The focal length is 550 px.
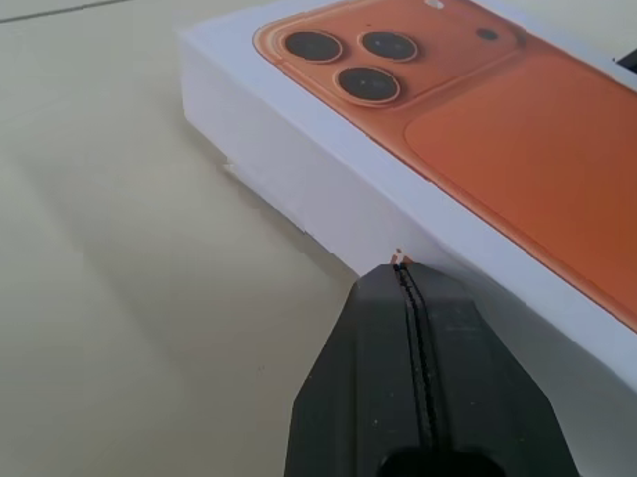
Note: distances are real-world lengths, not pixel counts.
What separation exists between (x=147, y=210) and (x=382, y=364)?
3.64 inches

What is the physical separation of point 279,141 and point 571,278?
6.2 centimetres

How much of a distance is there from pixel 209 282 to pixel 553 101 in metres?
0.09

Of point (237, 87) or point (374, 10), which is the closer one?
point (237, 87)

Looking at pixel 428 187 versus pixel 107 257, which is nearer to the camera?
pixel 428 187

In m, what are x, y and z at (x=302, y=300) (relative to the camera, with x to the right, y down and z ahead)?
(-0.004, 0.015, 0.131)

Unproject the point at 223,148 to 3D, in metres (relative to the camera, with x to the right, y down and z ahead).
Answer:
(-0.023, -0.022, 0.136)

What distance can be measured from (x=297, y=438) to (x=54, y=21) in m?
0.18

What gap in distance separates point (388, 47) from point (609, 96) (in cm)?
6.0

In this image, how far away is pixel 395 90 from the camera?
0.401 feet

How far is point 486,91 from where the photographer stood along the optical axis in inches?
5.08

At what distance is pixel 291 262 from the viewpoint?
13.9cm

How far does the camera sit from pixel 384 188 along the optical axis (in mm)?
99

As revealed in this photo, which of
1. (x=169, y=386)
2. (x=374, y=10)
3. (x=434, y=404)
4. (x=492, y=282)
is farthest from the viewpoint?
(x=374, y=10)

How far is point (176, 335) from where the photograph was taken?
0.385 feet

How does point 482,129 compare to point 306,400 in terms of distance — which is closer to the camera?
point 306,400

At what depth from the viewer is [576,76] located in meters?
0.14

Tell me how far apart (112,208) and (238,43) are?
2.01 inches

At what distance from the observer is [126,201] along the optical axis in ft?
0.46

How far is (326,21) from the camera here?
14.0cm

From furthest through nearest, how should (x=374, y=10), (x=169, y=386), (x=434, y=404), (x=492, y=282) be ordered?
(x=374, y=10)
(x=169, y=386)
(x=492, y=282)
(x=434, y=404)

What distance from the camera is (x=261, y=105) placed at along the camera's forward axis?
0.11 meters

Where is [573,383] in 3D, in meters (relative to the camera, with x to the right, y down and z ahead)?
(0.041, 0.024, 0.086)
